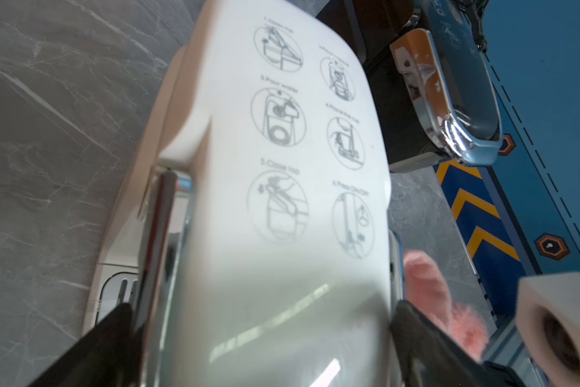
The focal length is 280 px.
What is the depth value of the white coffee machine seen at 263,173? Report lengths in centimetres. Roughly is fine. Answer: 9 cm
If I want the jaws centered on the white coffee machine seen at 263,173 vertically in the wrist view, how far up or down do I go? Report lengths in centimetres. Roughly is fine. Answer: 5 cm up
